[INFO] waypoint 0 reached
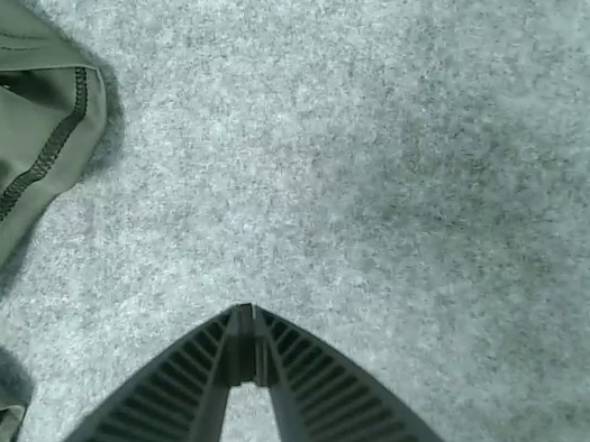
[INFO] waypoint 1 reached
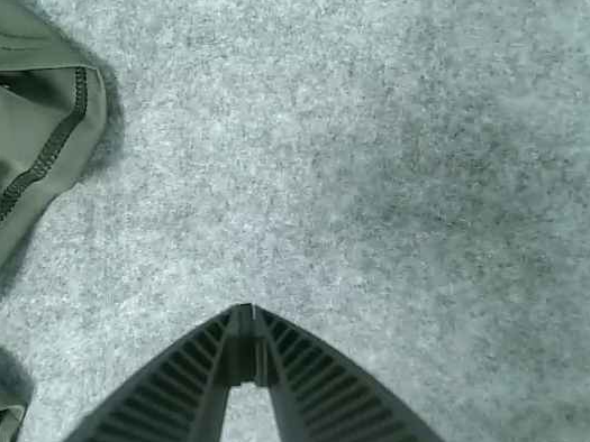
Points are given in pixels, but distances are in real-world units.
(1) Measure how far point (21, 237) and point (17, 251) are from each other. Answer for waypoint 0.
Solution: 1.1 cm
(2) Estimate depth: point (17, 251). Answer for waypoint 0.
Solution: 23.2 cm.
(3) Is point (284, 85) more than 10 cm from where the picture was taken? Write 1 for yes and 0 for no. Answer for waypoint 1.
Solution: 1
